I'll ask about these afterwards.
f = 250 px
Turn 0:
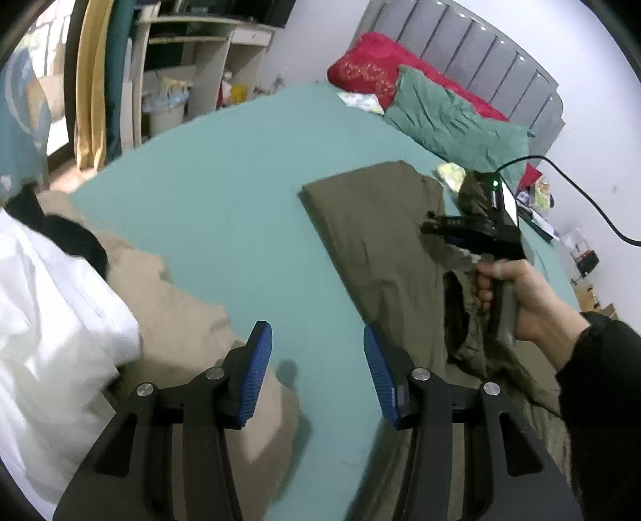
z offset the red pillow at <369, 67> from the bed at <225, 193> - 533 mm
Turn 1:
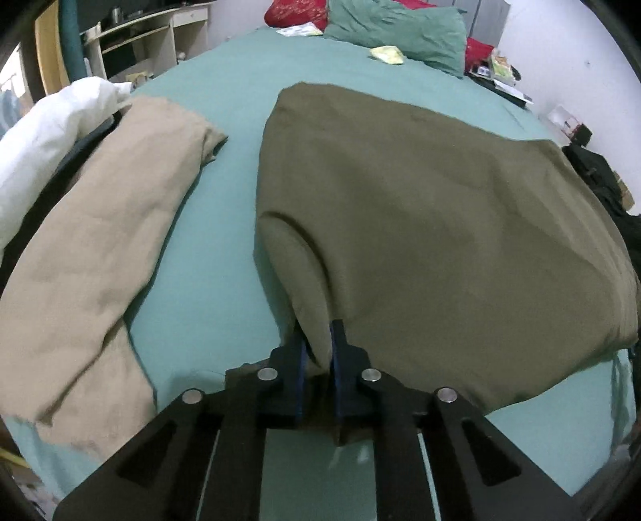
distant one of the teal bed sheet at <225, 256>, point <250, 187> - Point <250, 187>
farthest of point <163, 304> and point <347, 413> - Point <163, 304>
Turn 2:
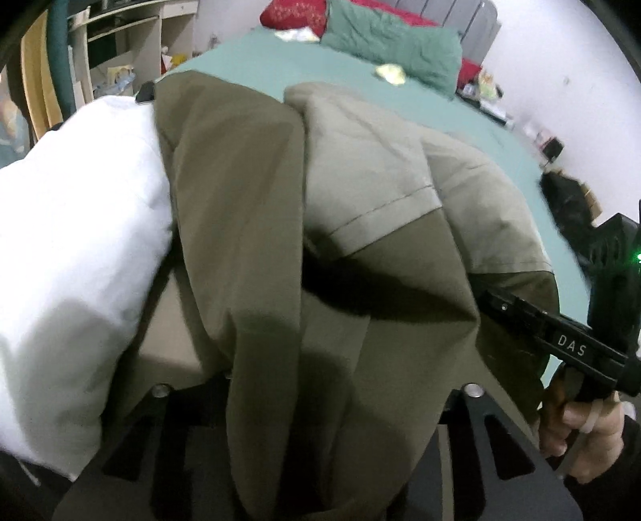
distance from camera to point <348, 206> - 83 mm
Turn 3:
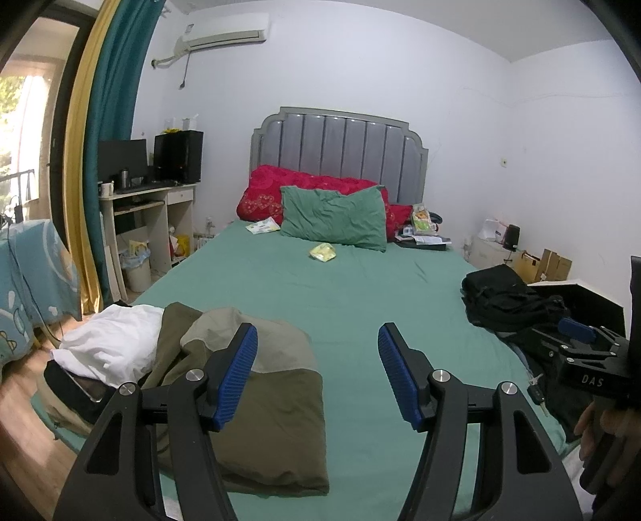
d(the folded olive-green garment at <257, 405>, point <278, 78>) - 2088 mm
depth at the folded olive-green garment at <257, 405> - 301 mm
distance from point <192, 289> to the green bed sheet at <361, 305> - 532 mm
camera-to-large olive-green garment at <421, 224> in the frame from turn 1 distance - 148 mm
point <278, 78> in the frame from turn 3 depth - 1555 mm
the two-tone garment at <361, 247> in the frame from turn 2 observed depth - 85 mm
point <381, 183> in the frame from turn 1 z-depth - 156 mm
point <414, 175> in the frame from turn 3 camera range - 1799 mm
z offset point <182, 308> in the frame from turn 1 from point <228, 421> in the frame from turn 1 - 85 mm
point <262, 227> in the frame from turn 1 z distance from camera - 133 mm
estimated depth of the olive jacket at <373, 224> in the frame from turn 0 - 286 mm
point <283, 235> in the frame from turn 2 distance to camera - 77 mm
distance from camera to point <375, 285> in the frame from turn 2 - 92 mm
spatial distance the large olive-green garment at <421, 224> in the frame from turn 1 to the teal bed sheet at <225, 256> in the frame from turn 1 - 132 mm
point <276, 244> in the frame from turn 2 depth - 76 mm
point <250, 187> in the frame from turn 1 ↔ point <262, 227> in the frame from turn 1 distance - 80 mm
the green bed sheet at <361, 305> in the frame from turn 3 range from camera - 734 mm
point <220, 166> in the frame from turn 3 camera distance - 1804 mm
